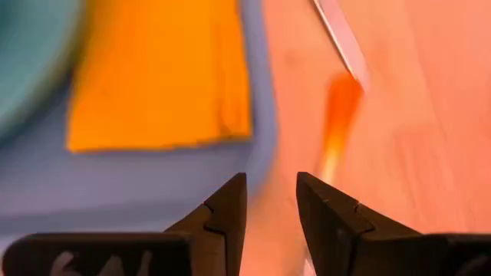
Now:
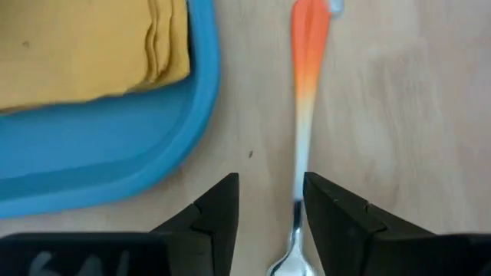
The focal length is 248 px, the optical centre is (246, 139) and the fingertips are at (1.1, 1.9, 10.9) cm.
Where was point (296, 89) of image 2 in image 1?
[326, 148]
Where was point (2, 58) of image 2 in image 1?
[84, 104]
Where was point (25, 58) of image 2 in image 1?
[104, 105]
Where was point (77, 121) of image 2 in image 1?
[143, 163]
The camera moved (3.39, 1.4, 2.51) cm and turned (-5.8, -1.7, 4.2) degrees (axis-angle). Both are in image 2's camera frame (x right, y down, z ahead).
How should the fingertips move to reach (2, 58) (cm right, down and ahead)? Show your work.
Match in image 1: (84, 104)
Lens distortion: small
Corrected for the turn = (84, 104) rotated by (5.8, 1.7, -4.2) degrees = (89, 91)
Disparity in x = 89 - 2 = 87 px
Pixels from centre = 89 - 246 = -157 px
Depth = (focal length * move right - pixels from centre * move ahead) / disparity = (248 * 3.39 - (-157) * 2.51) / 87 = (840.72 - (-394.07)) / 87 = 1234.79 / 87 = 14.2 cm
Right of the camera = (x - centre x) * depth / focal length = (2 - 246) * 14.2 / 248 = -14.0 cm
Down from the camera = (y - centre y) * depth / focal length = (58 - 139) * 14.2 / 248 = -4.6 cm
Offset = (right, down, depth) - fingertips = (-14.0, -4.6, 14.2) - (1.1, 1.9, 10.9) = (-15.1, -6.5, 3.3) cm
Between the fingers? no
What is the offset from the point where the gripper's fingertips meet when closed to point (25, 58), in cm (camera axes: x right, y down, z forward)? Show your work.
Match in image 1: (104, 105)
Lens distortion: small
Corrected for the turn = (104, 105) rotated by (5.8, 1.7, -4.2) degrees = (108, 90)
Disparity in x = 108 - 25 = 83 px
Pixels from centre = 108 - 246 = -138 px
Depth = (focal length * move right - pixels from centre * move ahead) / disparity = (248 * 3.39 - (-138) * 2.51) / 83 = (840.72 - (-346.38)) / 83 = 1187.1 / 83 = 14.3 cm
Right of the camera ≈ -12.9 cm
Down from the camera ≈ -4.7 cm
Offset = (right, down, depth) - fingertips = (-12.9, -4.7, 14.3) - (1.1, 1.9, 10.9) = (-14.0, -6.6, 3.4) cm
Between the fingers? no
